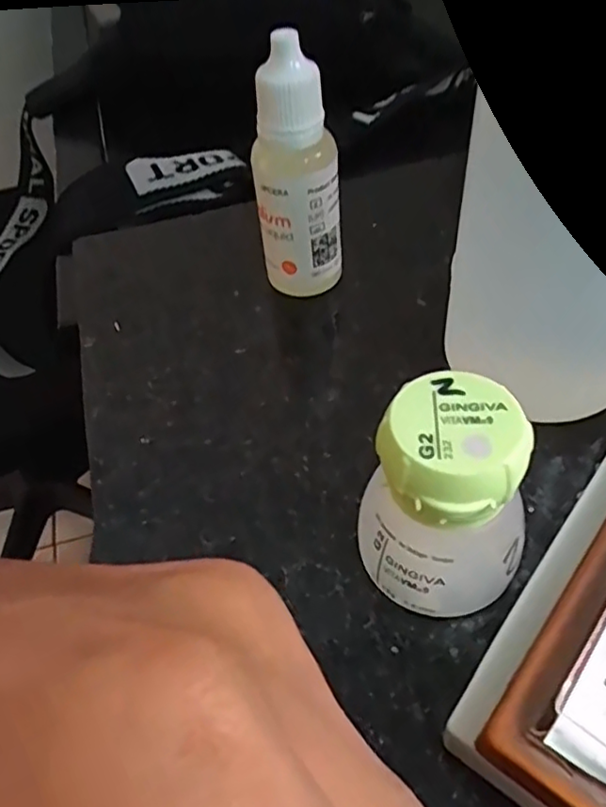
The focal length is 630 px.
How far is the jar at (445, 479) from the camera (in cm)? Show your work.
Endpoints: (445, 370), (445, 618)
True size ~ 4.6 cm
Size in the image = 618 - 370 = 248 px
Depth = focal length * true size / size in the image = 630 * 4.6 / 248 = 11.7 cm
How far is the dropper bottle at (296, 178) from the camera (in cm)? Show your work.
Endpoints: (288, 27), (300, 298)
True size ~ 7.4 cm
Size in the image = sqrt((300 - 288)**2 + (298 - 27)**2) = 271 px
Depth = focal length * true size / size in the image = 630 * 7.4 / 271 = 17.2 cm
